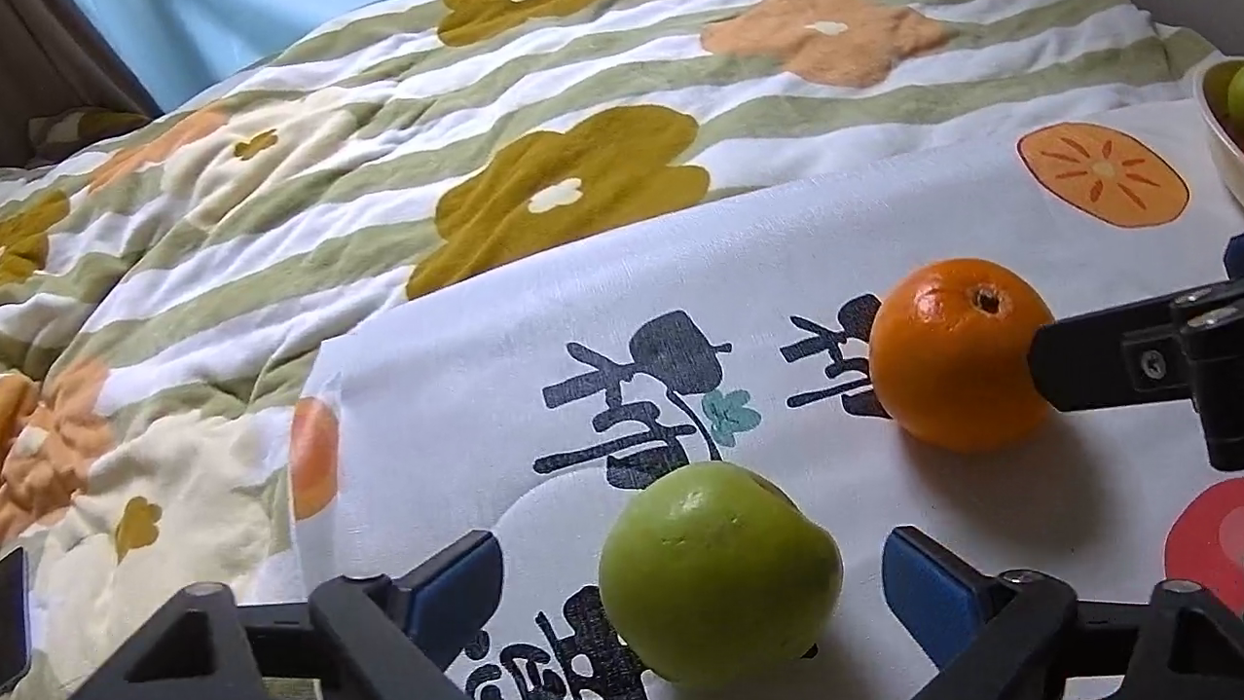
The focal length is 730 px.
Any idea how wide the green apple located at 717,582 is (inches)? 2.0
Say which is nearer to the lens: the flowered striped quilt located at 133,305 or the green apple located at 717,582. green apple
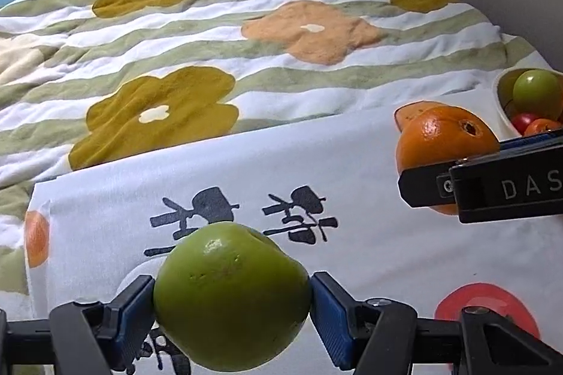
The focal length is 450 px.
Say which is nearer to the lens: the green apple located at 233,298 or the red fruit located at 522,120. green apple
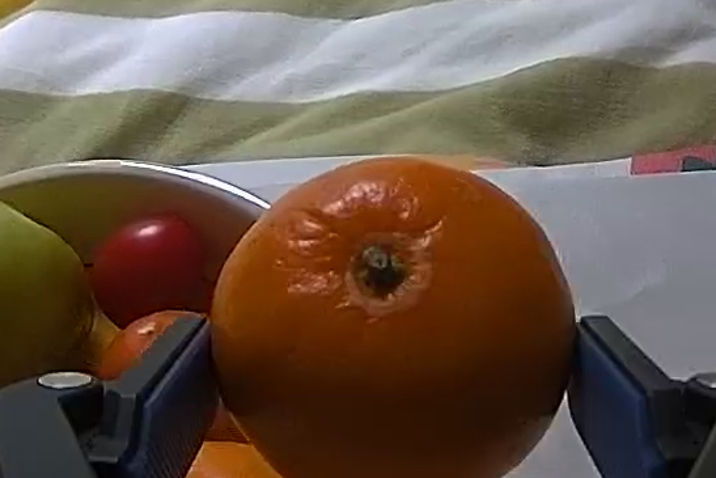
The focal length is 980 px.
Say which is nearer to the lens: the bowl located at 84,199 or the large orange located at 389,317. large orange
